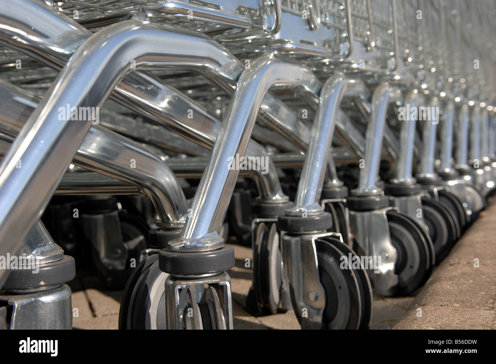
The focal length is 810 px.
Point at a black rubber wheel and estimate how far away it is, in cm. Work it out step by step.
Pixel: (266, 272)
Edge pixels: (265, 314), (267, 223)
Size in pixels = sqrt((267 - 265)^2 + (314 - 223)^2) = 91 px
Actual size ≈ 11.1 cm
Distance from the camera = focal length * actual size / size in pixels = 810 * 11.1 / 91 = 98.8 cm
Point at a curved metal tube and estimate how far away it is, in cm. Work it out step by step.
Pixel: (233, 150)
Edge pixels: (187, 249), (274, 58)
Size in pixels = sqrt((274 - 187)^2 + (249 - 58)^2) = 210 px
Actual size ≈ 19.5 cm
Distance from the camera = focal length * actual size / size in pixels = 810 * 19.5 / 210 = 75.2 cm
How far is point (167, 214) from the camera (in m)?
0.83
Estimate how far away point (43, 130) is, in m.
0.61
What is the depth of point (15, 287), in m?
0.67
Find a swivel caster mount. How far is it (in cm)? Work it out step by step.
Pixel: (324, 276)
Edge pixels: (293, 216), (351, 329)
Size in pixels = sqrt((351 - 293)^2 + (329 - 216)^2) = 127 px
Actual size ≈ 13.5 cm
Distance from the camera = focal length * actual size / size in pixels = 810 * 13.5 / 127 = 86.1 cm
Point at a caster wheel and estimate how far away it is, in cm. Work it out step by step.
Pixel: (153, 302)
Edge pixels: (123, 293), (223, 316)
Size in pixels = sqrt((223 - 123)^2 + (316 - 293)^2) = 103 px
Actual size ≈ 10.1 cm
Distance from the camera = focal length * actual size / size in pixels = 810 * 10.1 / 103 = 79.4 cm
